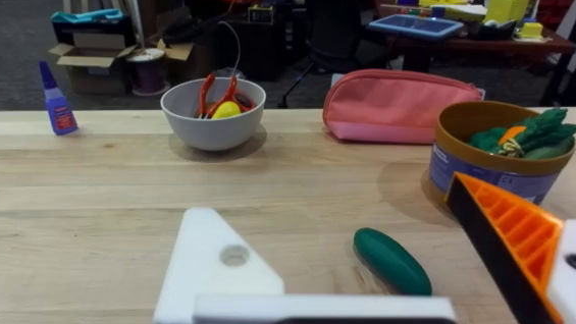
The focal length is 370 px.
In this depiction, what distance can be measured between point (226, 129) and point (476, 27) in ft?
4.379

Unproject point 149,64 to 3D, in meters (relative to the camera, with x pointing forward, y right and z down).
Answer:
(2.946, -1.110, -0.779)

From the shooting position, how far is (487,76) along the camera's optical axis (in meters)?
3.243

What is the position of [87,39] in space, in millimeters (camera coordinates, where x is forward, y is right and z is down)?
(3003, -1646, -1006)

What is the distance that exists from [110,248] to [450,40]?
1427 mm

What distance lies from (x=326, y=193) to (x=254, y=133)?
0.184 meters

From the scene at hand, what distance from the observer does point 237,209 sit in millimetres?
446

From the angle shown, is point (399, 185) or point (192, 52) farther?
point (192, 52)

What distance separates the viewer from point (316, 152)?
21.95 inches

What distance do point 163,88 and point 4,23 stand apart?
10.529ft

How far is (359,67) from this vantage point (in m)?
2.150

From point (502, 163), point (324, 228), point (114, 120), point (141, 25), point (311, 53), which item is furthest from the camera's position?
point (141, 25)

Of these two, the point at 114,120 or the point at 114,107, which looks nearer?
the point at 114,120

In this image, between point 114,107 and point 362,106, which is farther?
point 114,107

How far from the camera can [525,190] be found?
38.1 centimetres

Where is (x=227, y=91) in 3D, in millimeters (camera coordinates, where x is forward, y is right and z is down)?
(574, -93, -110)

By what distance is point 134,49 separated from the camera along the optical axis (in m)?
3.037

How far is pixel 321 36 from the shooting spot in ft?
7.286

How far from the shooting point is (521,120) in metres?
0.457

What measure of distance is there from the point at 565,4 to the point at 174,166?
12.836 feet

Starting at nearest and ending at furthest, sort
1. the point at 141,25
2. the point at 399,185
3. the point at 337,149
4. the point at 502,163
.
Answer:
the point at 502,163 < the point at 399,185 < the point at 337,149 < the point at 141,25

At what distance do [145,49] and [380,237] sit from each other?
314.6cm

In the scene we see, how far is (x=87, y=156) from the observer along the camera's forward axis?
0.539 meters
